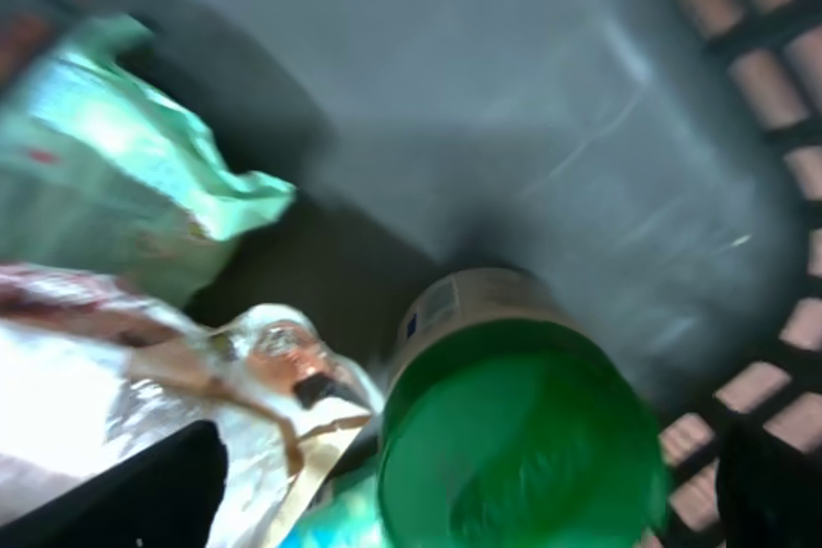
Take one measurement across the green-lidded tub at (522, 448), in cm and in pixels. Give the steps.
True size ≈ 5.8 cm
Edge pixels: (385, 407), (646, 407)
Size in pixels = 646 − 385 = 261 px
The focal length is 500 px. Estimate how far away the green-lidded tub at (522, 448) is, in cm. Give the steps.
Depth = focal length × true size ÷ size in pixels = 500 × 5.8 ÷ 261 = 11.1 cm
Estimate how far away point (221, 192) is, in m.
0.14
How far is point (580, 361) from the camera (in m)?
0.11
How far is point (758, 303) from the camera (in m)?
0.18
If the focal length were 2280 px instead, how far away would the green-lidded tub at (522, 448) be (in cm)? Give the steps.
Depth = focal length × true size ÷ size in pixels = 2280 × 5.8 ÷ 261 = 50.7 cm
